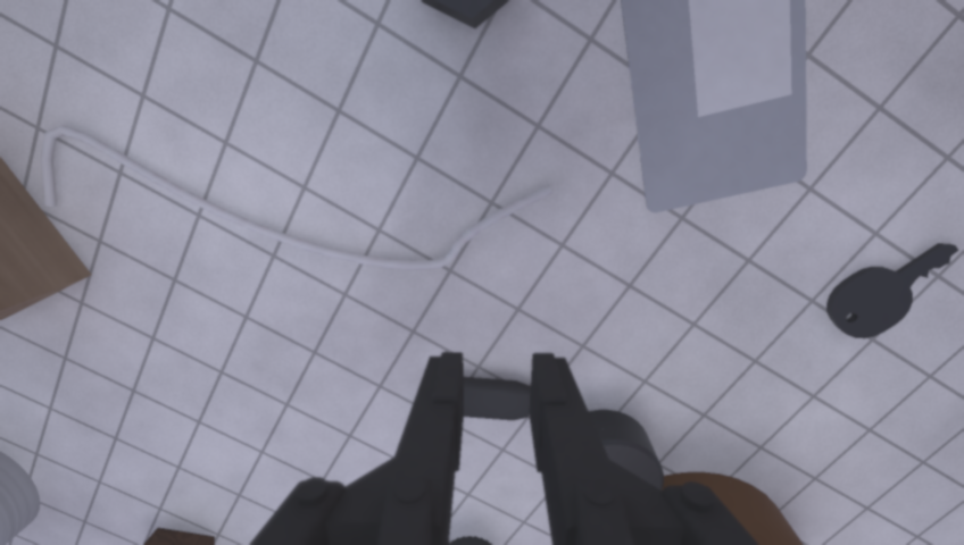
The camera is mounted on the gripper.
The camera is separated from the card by 14.6 centimeters.
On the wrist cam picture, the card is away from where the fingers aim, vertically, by 7.2 centimeters up.
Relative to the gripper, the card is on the right.
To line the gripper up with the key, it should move 14.2 centimeters right and 0.4 centimeters up.
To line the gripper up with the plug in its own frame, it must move 4.3 centimeters down.
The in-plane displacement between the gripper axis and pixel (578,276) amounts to 3.2 centimeters right and 0.8 centimeters up.
